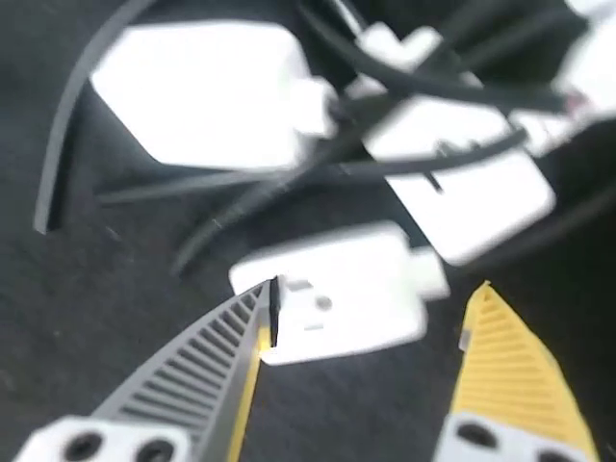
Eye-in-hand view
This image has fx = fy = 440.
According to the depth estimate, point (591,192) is 118 mm from the camera.
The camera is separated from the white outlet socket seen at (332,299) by 115 mm.
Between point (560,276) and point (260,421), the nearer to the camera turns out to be point (560,276).
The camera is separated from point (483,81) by 115 mm.
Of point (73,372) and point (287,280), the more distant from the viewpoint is point (73,372).
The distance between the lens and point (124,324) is 148 mm.
